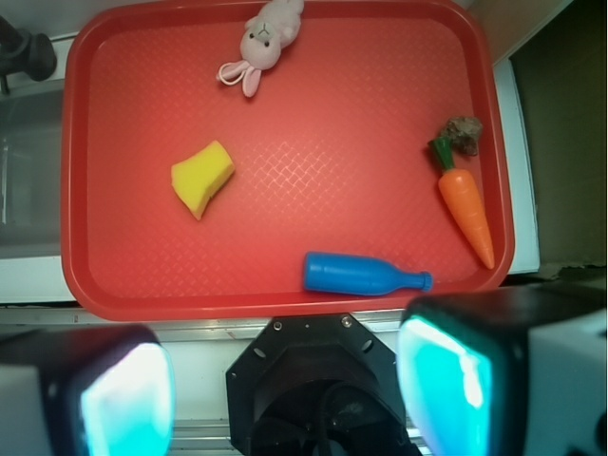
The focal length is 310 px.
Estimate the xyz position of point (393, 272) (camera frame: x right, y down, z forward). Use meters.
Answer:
(0.088, 0.033, 0.262)

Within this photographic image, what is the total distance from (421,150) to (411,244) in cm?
8.9

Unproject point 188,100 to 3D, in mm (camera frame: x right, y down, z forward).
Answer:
(-95, -125, 291)

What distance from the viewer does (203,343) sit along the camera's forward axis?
281 millimetres

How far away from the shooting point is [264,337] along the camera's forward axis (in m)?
0.270

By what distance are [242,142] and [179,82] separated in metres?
0.087

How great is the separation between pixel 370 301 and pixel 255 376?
0.390 feet

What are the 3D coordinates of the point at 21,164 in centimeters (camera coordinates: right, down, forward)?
(-27.5, -7.0, 29.9)

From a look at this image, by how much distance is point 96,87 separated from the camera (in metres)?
0.292

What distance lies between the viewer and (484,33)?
0.927ft

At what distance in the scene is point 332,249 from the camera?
284mm

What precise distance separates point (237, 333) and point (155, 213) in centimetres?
13.2

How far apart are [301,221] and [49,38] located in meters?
0.333

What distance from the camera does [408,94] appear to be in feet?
0.962

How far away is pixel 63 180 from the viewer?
10.84 inches

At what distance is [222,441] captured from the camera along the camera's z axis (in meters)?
0.278

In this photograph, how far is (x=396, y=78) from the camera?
0.294 metres

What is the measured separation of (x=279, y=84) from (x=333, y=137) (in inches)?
2.84
